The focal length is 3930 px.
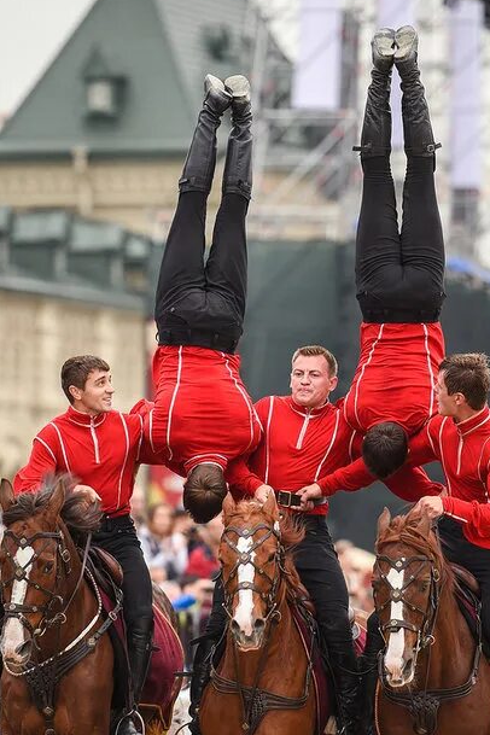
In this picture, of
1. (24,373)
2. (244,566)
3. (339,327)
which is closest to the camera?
(244,566)

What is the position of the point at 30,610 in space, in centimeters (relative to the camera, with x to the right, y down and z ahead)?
(-88, 100, 1617)

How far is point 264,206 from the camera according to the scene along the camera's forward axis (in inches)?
2425

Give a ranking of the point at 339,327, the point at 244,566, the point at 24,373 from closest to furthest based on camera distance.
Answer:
the point at 244,566 < the point at 339,327 < the point at 24,373

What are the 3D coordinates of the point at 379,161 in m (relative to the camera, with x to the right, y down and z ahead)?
(0.66, -1.01, 19.31)

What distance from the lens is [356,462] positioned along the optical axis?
17.8 meters

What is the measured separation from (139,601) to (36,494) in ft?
4.21

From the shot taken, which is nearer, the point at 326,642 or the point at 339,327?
the point at 326,642

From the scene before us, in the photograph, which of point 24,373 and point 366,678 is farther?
point 24,373

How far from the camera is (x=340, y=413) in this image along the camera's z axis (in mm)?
18183

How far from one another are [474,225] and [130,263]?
8337 mm

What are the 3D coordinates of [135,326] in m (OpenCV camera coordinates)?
(-2.17, -0.81, 78.16)

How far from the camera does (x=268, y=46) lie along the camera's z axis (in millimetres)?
67072

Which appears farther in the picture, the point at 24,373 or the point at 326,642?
the point at 24,373

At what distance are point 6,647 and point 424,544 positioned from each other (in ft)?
6.24

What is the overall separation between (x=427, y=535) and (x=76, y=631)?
1.57 meters

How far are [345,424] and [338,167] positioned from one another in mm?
49176

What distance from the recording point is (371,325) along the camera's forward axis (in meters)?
18.8

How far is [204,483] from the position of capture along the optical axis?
16.6 metres

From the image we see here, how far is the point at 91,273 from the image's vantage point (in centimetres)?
7837

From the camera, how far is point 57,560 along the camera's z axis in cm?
1658

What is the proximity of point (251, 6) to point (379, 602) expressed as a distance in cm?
4998

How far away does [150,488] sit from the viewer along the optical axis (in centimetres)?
6712
